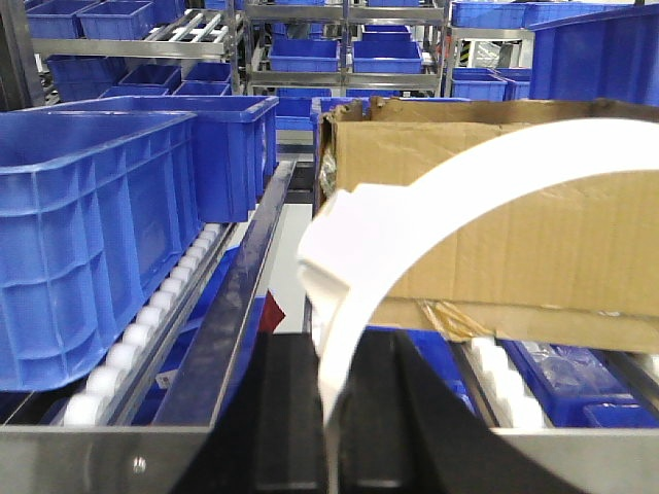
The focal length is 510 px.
Query: From this vantage point, how far off is the cardboard box seen at (515,248) in inches? Digits only.
Result: 16.8
Query: From this vantage point, how far off is the point at (216,385) in inches? Digits only.
Result: 15.1
Query: From this vantage point, how far off is the point at (284,381) in inches? Digits only.
Result: 3.6
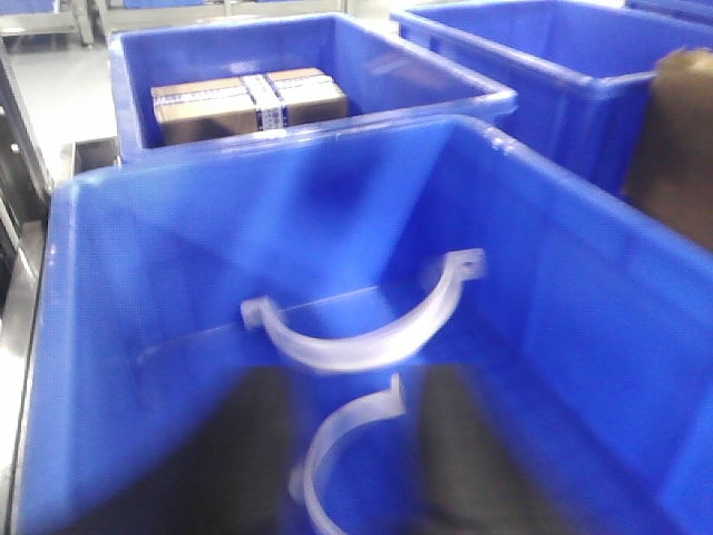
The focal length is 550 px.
Query: From this vantage point, how far off is the point at (211,451) in inches? Digits only.
Result: 3.2
Query: From this vantage point, how far off is the point at (666,417) in inches? Digits only.
Result: 13.1
Query: From this vantage point, how far off is the point at (479,27) in inches? Digits only.
Result: 39.5
